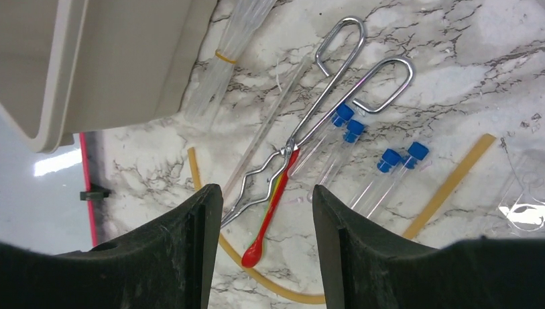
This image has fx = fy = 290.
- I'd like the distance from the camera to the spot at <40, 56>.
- 34.2 centimeters
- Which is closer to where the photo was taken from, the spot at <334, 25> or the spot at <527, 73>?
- the spot at <527, 73>
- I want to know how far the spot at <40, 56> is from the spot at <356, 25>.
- 35.9 centimeters
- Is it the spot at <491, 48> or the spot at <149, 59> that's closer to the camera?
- the spot at <491, 48>
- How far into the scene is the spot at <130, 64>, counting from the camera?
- 24.4 centimeters
